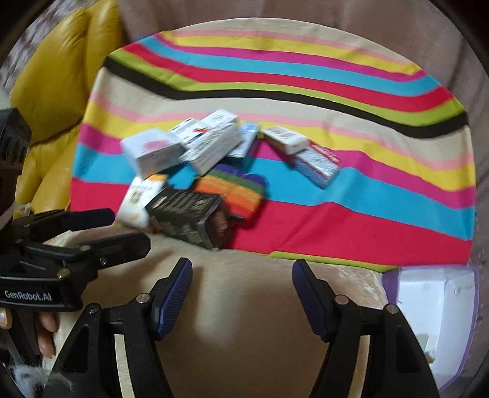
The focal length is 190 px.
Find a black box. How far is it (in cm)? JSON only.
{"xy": [194, 217], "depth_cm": 14.7}
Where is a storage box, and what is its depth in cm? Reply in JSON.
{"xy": [152, 151], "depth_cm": 20.1}
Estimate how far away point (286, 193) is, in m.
0.225
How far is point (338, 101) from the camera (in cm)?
32.5
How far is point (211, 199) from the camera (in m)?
0.161
